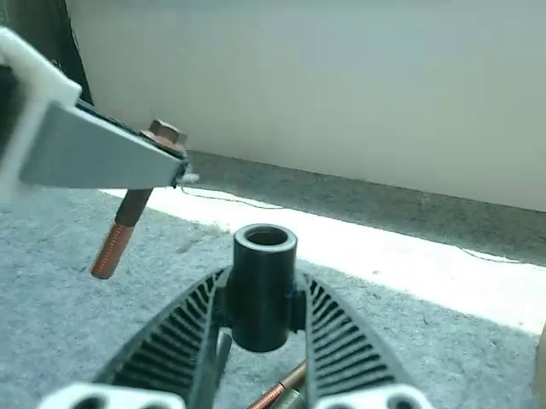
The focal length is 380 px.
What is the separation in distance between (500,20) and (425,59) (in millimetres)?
74

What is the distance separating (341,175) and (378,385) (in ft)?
1.485

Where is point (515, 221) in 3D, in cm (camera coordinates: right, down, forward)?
(24.1, 1.8, 40.0)

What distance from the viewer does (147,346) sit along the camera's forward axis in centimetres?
8.7

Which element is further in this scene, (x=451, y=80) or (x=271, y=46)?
(x=271, y=46)

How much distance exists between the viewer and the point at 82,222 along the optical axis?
1.475 ft

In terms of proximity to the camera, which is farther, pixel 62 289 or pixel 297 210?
pixel 297 210

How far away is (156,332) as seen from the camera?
9.0cm

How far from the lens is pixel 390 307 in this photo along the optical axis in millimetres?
303

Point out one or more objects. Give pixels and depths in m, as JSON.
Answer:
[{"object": "held bolt", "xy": [128, 224], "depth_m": 0.166}]

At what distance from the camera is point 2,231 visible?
0.442 metres

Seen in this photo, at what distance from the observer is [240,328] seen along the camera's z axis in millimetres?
115

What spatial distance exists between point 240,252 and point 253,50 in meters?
0.452

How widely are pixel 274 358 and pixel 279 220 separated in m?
0.185

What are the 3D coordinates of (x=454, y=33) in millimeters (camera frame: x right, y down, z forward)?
(170, -170, 384)

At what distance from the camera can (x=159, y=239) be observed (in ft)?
1.342

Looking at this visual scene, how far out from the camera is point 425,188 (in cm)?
47.0

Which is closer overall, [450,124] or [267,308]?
[267,308]
